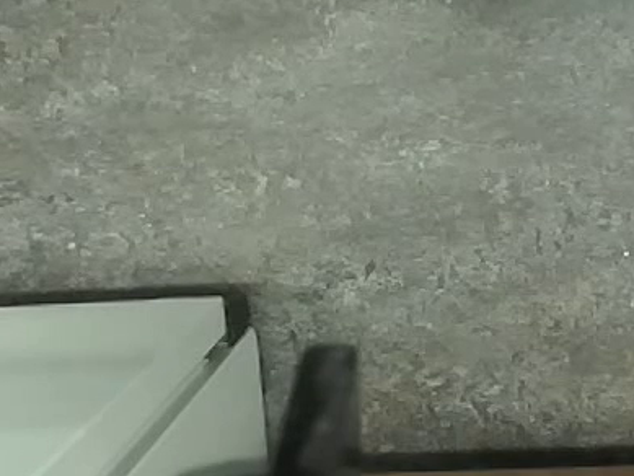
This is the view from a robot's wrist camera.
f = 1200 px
Query: the depth at point (362, 98)?
Result: Maybe 126 centimeters.
Query: What is the distance between the camera and point (457, 56)?
Result: Its depth is about 124 centimeters.
Query: What's the 3D distance point (212, 176) to point (631, 35)?
Result: ~47 centimeters
Query: Distance from camera: which is greater, point (631, 35) or point (173, 429)?
Result: Point (631, 35), I'd say.
Query: Distance between point (442, 17) and point (173, 429) please
Result: ~52 centimeters
Query: From the camera, how far is point (442, 17)?
Result: It's about 123 centimeters away.
